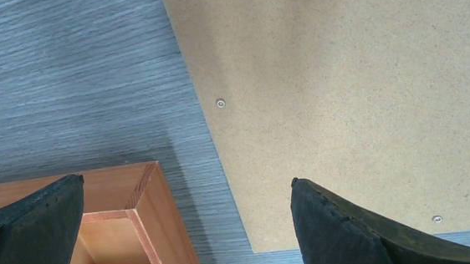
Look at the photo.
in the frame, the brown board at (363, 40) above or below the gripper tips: above
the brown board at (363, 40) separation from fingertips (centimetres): 11.3
